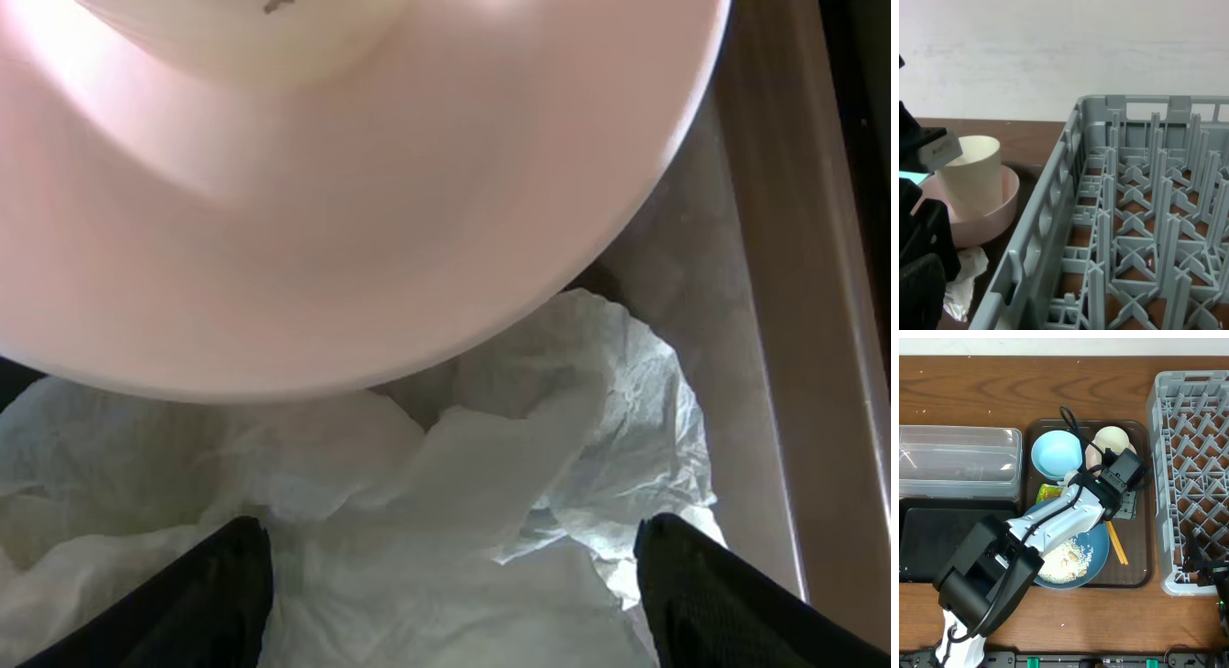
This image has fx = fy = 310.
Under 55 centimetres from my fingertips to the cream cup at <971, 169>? Yes.
